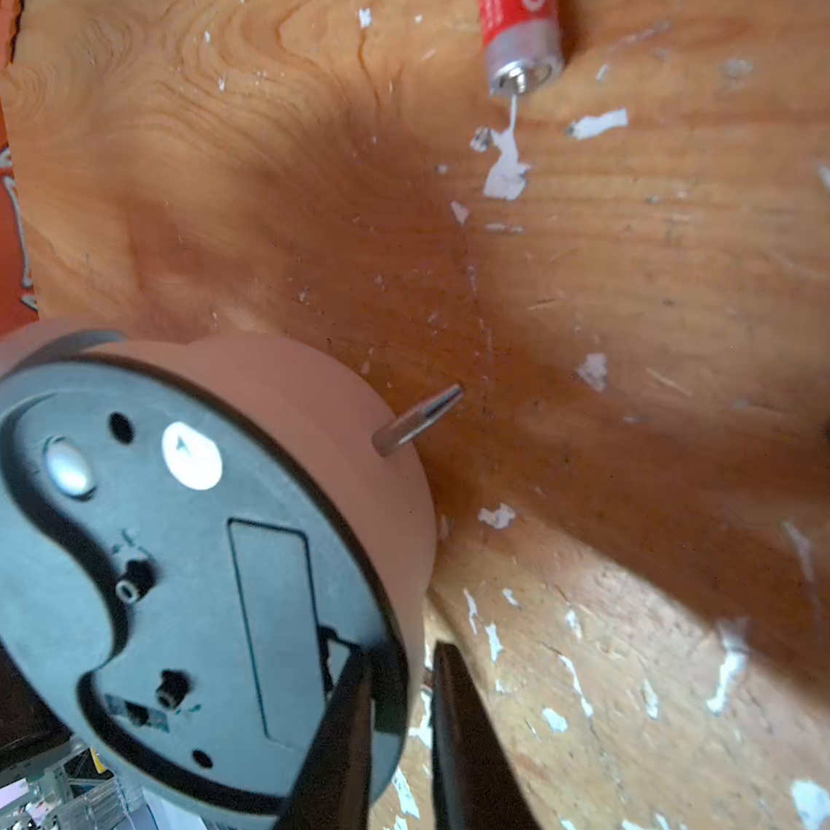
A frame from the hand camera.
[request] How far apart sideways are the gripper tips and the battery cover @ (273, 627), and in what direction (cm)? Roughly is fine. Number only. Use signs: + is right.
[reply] -3
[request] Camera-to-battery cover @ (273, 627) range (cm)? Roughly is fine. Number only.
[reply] 10
